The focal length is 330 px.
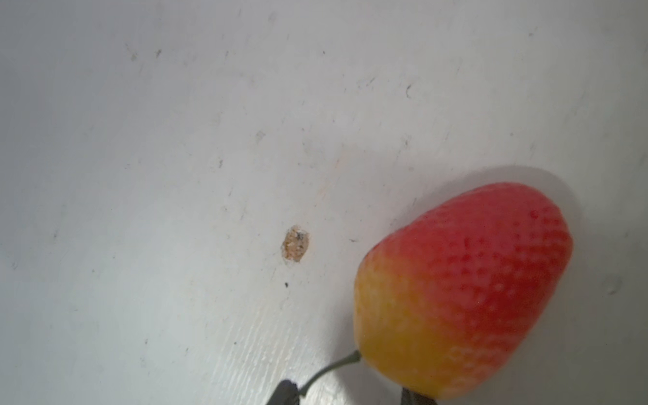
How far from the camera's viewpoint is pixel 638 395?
3.34 inches

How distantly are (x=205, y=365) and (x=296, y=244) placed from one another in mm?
58

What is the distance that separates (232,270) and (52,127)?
0.426 ft

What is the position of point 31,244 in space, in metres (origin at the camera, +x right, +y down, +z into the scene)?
(-0.150, 0.020, 0.163)

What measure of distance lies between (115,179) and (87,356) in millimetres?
76

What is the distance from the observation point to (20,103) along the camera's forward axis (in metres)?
0.177

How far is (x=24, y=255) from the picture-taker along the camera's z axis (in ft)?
0.539

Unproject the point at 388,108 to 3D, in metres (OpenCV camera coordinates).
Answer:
(0.021, -0.028, 0.107)

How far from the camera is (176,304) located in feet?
0.428

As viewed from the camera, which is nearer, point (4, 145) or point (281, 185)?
point (281, 185)

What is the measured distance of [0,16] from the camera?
7.54 inches

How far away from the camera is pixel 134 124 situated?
0.146 m

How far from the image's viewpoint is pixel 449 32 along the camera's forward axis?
0.102 m

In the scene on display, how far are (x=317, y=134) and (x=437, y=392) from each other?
0.262 ft

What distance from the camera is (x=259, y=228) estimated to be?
0.120m

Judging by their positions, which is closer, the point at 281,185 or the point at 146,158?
the point at 281,185

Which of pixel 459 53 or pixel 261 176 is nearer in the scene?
pixel 459 53
